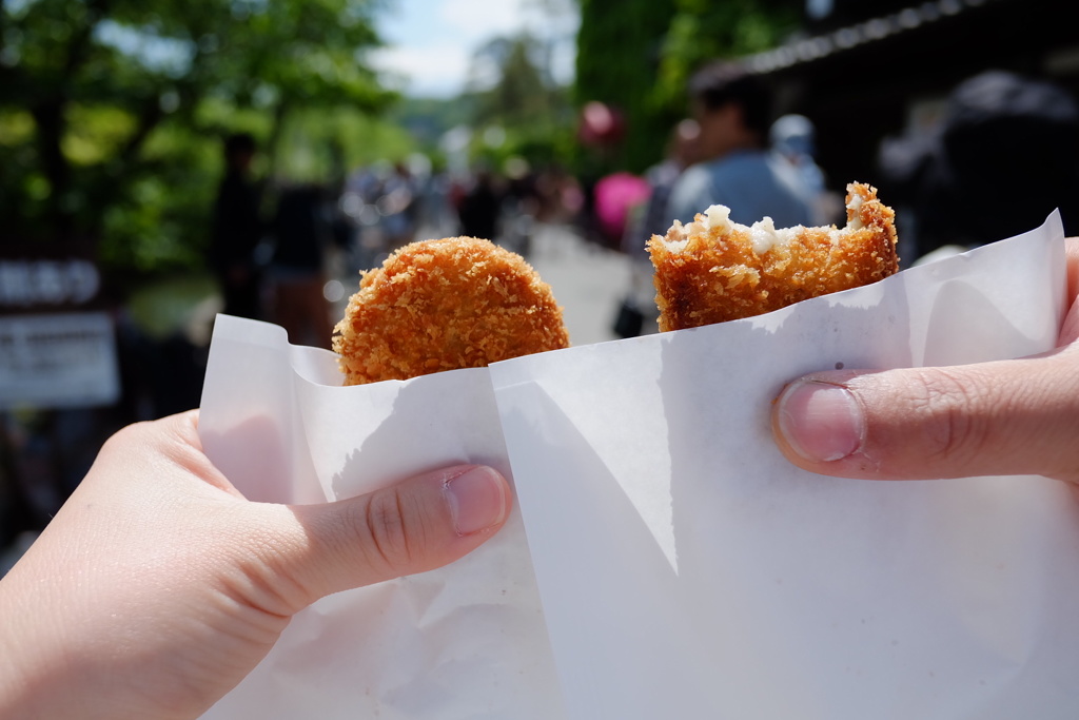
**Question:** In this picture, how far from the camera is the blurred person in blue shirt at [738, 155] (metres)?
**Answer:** 3.109 m

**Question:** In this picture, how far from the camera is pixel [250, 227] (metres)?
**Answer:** 4.255 m

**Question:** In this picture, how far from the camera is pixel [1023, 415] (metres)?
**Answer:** 1.662 m

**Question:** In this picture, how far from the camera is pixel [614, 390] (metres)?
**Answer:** 1.705 m

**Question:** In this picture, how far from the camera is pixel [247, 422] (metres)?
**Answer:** 1.831 m

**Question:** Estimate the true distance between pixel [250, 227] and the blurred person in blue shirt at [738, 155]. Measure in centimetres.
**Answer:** 232.1 cm

